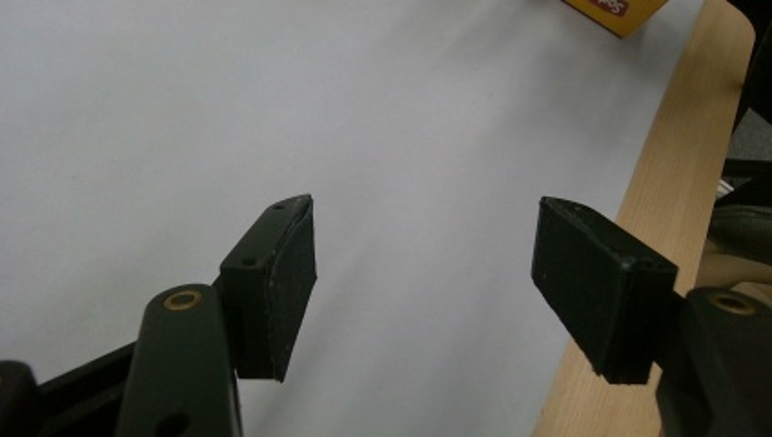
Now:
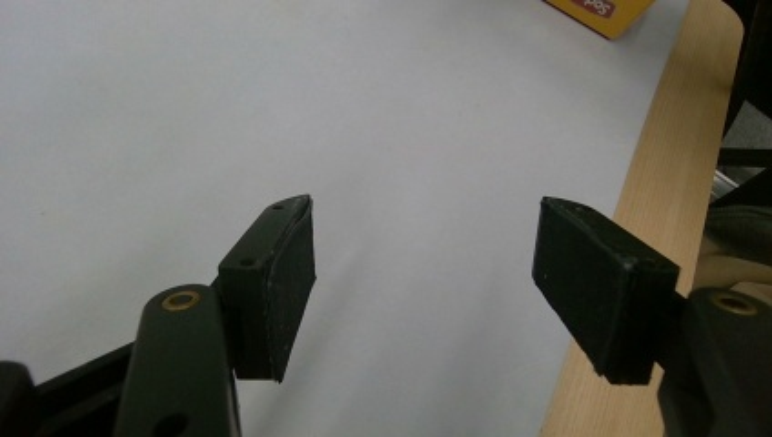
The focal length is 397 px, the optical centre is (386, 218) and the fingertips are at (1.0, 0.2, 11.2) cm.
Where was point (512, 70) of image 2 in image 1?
[524, 65]
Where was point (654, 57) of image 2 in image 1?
[665, 56]
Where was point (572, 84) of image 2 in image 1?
[583, 80]
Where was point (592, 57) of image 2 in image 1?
[604, 54]
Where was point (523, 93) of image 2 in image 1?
[534, 88]
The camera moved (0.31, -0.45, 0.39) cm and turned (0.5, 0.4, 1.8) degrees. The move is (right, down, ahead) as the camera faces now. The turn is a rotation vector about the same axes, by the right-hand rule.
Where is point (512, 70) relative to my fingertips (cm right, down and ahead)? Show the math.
Same point in image 1: (524, 65)
Lens distortion: small
With the camera's turn undone = (524, 65) rotated by (-0.5, -0.4, -1.8) degrees = (516, 65)
Shift in y = 65 − 70 = -5 px, too small to triangulate
Depth by eye ≈ 23.6 cm
Right of the camera = (x − centre x) × depth ÷ focal length = (512 − 386) × 23.6 ÷ 397 = 7.5 cm
Down from the camera = (y − centre y) × depth ÷ focal length = (70 − 218) × 23.6 ÷ 397 = -8.8 cm
Offset = (right, down, depth) − fingertips = (7.5, -8.8, 23.6) − (1.0, 0.2, 11.2) = (6.5, -9.0, 12.4) cm
Between the fingers? no
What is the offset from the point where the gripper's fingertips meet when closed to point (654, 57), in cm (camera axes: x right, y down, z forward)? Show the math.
Same point in image 1: (665, 56)
Lens distortion: small
With the camera's turn undone = (665, 56) rotated by (-0.5, -0.4, -1.8) degrees = (655, 52)
Shift in y = 52 − 57 = -5 px, too small to triangulate
Depth by eye ≈ 27.4 cm
Right of the camera ≈ 18.8 cm
Down from the camera ≈ -11.3 cm
Offset = (right, down, depth) − fingertips = (18.8, -11.3, 27.4) − (1.0, 0.2, 11.2) = (17.8, -11.5, 16.2) cm
Between the fingers? no
